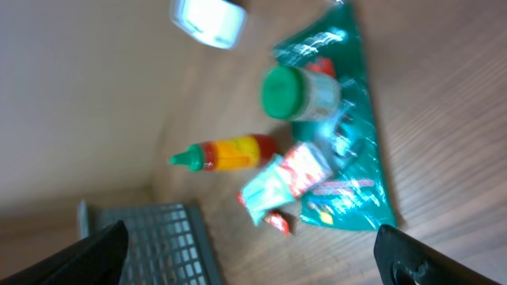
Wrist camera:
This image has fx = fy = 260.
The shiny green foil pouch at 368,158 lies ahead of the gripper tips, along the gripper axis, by 19.9 centimeters.
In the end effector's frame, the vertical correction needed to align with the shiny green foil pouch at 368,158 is 7.4 centimeters down.
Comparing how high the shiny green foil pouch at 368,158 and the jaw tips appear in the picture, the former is higher.
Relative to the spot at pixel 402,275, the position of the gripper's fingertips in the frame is higher.
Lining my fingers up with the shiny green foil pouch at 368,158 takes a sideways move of 13.9 centimeters to the right.
